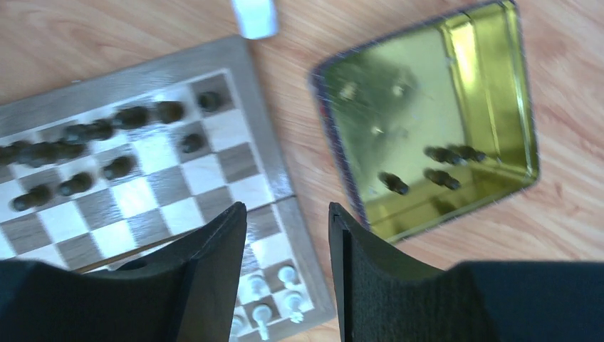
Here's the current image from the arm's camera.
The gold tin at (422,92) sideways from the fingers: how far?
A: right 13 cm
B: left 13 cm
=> A
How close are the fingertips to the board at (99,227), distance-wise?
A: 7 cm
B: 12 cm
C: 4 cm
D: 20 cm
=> D
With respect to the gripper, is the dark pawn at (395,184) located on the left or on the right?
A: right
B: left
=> A
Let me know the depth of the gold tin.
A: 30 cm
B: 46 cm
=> A
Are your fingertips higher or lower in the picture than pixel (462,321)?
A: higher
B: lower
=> A
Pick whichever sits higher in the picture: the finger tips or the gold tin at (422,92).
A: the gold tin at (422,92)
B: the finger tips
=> A
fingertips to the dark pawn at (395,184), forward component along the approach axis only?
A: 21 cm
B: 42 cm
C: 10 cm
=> C
